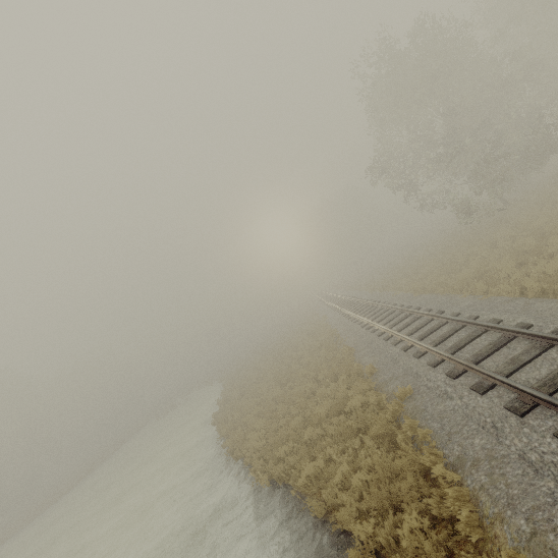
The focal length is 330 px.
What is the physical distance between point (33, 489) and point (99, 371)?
81.7ft

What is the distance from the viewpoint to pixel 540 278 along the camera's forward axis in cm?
1156

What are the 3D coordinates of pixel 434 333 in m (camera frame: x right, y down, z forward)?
(5.71, 1.98, 11.87)

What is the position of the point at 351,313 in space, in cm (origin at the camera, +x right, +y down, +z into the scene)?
(552, 252, 2445)

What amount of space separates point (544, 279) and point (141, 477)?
92.5 feet

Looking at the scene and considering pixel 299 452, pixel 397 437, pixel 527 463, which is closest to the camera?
pixel 527 463

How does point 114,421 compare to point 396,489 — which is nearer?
point 396,489

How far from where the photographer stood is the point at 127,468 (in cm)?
3131

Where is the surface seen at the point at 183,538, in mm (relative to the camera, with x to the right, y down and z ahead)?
(-3350, 9167, 12036)

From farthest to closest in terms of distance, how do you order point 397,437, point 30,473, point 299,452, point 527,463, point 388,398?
point 30,473
point 299,452
point 388,398
point 397,437
point 527,463

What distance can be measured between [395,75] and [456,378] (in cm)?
2551

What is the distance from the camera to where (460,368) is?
851 cm

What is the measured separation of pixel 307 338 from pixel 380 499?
2183 cm

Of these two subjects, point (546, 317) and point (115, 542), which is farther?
point (115, 542)

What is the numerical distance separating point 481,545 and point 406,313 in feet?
39.9

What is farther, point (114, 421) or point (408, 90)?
point (114, 421)

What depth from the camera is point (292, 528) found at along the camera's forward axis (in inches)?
333

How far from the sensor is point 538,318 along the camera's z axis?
8.57m
